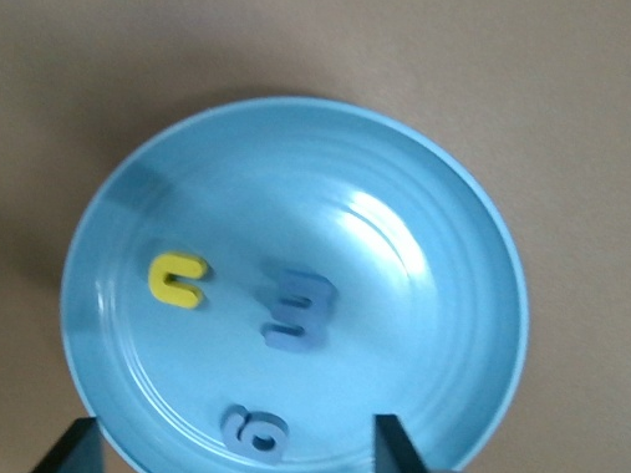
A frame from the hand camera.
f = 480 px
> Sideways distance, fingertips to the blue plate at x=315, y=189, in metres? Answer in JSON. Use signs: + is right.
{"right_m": 0.031}
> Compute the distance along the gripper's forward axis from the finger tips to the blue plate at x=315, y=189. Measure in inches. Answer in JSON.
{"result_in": 2.1}
